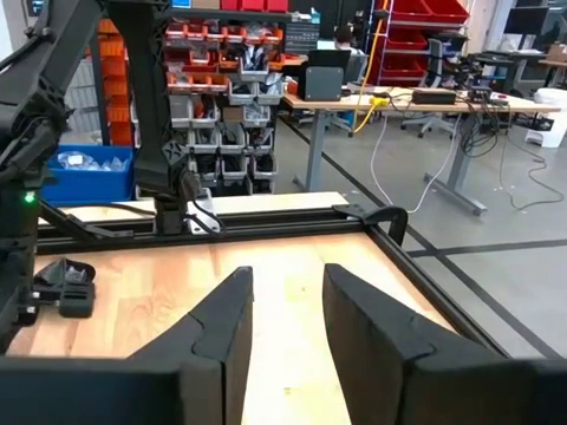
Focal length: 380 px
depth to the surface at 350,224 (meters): 0.74
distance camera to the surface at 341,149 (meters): 4.05
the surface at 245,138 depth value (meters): 2.27
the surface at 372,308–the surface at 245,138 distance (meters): 2.25
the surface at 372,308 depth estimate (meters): 0.08
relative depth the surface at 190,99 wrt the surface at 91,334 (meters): 1.67
